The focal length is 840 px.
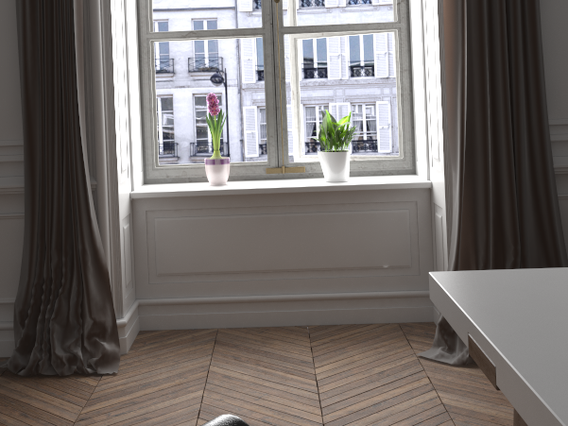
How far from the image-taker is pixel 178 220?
13.7 ft

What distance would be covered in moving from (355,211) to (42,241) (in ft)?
4.96

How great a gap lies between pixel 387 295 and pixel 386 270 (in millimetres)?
118

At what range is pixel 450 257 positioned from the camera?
148 inches

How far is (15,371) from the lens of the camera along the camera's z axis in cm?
360

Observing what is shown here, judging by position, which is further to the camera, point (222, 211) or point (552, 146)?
point (222, 211)

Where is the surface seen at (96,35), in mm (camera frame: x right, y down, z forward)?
(-841, -792, 3654)

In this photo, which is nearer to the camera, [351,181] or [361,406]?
[361,406]

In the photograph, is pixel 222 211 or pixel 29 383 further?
pixel 222 211

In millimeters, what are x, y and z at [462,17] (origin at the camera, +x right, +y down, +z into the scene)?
(773, -842, 3571)

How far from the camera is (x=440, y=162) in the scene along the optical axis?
3.87m

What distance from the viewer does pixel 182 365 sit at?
370cm

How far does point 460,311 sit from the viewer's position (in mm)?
1570

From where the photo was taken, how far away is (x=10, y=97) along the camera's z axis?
3.74 m

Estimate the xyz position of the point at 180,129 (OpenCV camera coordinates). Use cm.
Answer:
(-91, -72, 724)

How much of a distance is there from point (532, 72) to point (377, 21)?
368 centimetres

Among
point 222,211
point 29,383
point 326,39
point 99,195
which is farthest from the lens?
point 326,39

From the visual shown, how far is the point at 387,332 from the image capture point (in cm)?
409

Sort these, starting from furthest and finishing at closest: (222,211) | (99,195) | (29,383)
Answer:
(222,211)
(99,195)
(29,383)

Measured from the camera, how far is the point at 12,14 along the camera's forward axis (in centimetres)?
369

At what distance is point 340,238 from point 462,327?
2.65 m

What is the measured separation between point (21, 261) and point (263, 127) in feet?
12.3

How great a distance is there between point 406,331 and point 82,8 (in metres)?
2.13
